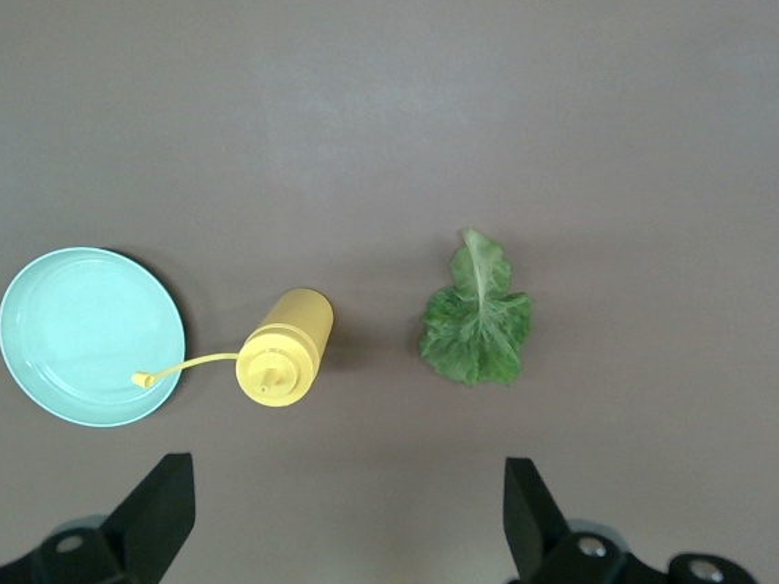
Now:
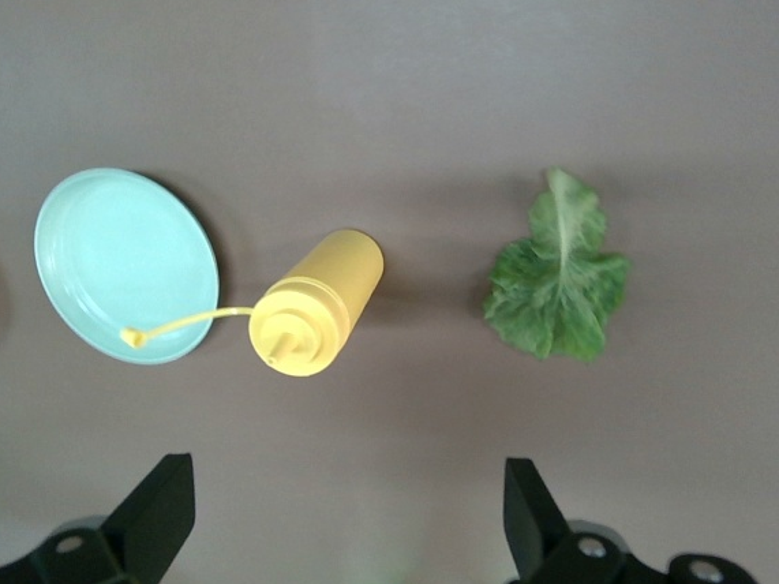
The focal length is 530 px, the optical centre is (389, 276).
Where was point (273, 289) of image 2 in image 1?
[255, 334]
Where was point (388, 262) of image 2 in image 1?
[337, 315]
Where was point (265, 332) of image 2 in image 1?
[252, 369]
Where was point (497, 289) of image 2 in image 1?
[430, 330]
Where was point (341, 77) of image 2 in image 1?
[292, 163]
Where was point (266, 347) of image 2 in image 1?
[253, 382]
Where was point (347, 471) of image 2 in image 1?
[307, 512]
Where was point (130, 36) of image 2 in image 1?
[103, 132]
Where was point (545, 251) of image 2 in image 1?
[466, 295]
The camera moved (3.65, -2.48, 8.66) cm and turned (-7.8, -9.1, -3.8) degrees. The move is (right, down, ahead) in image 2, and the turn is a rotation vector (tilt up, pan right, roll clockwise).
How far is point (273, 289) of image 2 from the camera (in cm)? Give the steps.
Match in image 1: (255, 334)
Lens distortion: small
Corrected for the turn = (255, 334) rotated by (7.8, 9.1, 3.8) degrees = (341, 255)
Disparity in x = 341 - 273 = 68 px
Pixels from centre = 341 - 389 = -48 px
Depth = (focal length * move right - pixels from centre * move ahead) / disparity = (530 * 3.65 - (-48) * 8.66) / 68 = (1934.5 - (-415.68)) / 68 = 2350.18 / 68 = 34.6 cm
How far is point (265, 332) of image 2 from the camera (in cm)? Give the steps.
Match in image 1: (252, 369)
Lens distortion: small
Corrected for the turn = (252, 369) rotated by (7.8, 9.1, 3.8) degrees = (337, 288)
Disparity in x = 337 - 265 = 72 px
Pixels from centre = 337 - 389 = -52 px
Depth = (focal length * move right - pixels from centre * move ahead) / disparity = (530 * 3.65 - (-52) * 8.66) / 72 = (1934.5 - (-450.32)) / 72 = 2384.82 / 72 = 33.1 cm
